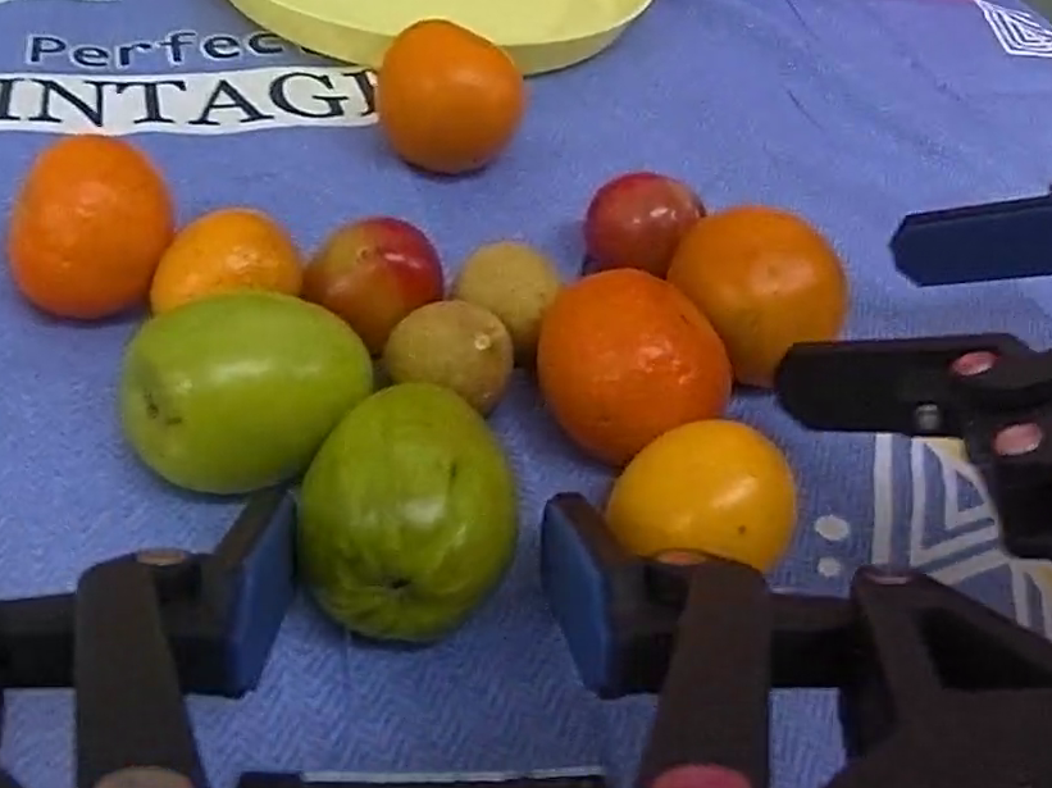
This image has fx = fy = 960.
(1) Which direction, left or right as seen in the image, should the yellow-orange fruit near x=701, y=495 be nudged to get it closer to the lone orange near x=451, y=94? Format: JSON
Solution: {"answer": "left"}
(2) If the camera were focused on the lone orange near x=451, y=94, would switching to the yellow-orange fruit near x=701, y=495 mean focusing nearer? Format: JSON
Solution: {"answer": "yes"}
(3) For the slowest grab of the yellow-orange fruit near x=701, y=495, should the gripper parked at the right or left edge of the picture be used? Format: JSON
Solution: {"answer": "left"}
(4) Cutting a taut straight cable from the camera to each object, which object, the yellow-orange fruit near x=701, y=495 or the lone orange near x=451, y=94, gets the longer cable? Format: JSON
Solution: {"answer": "the lone orange"}
